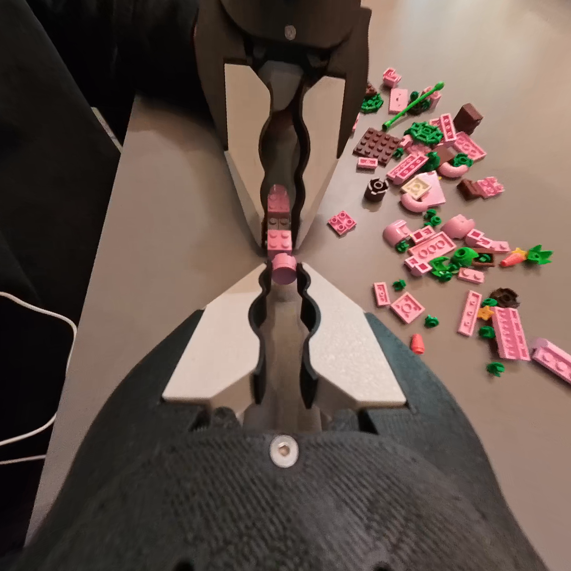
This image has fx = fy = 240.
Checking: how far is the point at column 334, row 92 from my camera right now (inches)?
approximately 5.5 inches
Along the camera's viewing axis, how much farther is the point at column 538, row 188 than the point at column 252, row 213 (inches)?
approximately 1.4 inches
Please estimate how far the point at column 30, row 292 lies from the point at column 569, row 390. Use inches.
approximately 13.4 inches
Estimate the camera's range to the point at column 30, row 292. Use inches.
approximately 6.1 inches
